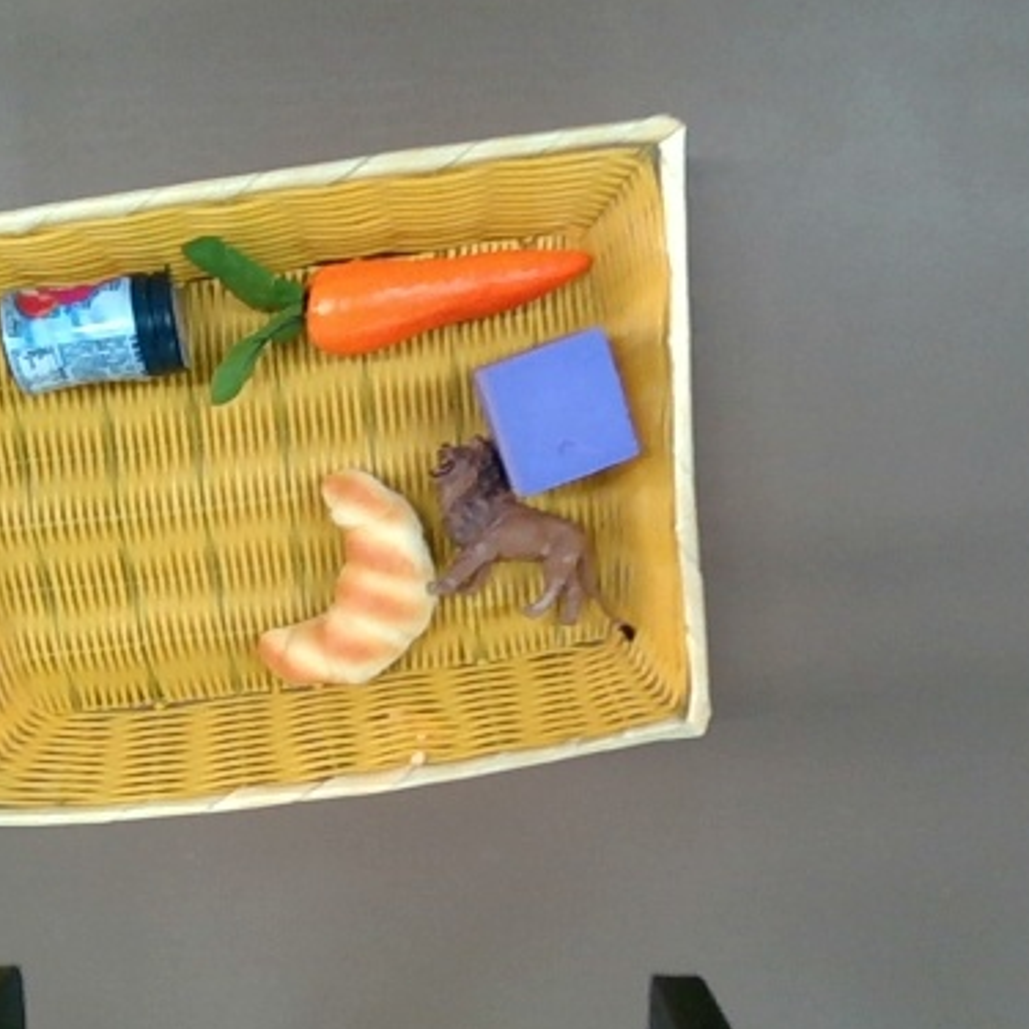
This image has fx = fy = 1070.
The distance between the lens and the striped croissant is 0.53 metres.
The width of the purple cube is 0.06 metres.
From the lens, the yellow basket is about 0.55 metres away.
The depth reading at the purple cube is 0.49 metres.
